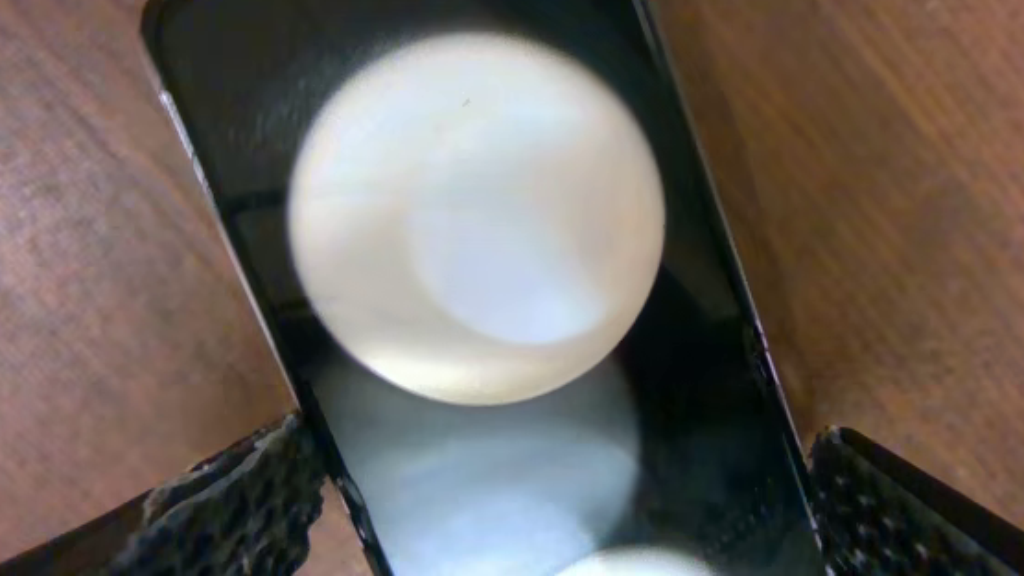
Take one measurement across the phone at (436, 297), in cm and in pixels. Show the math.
Actual size ≈ 7.0 cm
Edge pixels: (277, 353), (716, 200)
Size in the image = √((716 - 277)² + (353 - 200)²) = 465 px
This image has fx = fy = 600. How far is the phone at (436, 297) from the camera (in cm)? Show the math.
Depth = focal length · actual size / size in the image = 600 · 7.0 / 465 = 9.0 cm
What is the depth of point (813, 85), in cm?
10.0
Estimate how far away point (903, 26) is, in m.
0.100
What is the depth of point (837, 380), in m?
0.104
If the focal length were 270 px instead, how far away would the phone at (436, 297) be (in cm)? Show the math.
Depth = focal length · actual size / size in the image = 270 · 7.0 / 465 = 4.1 cm
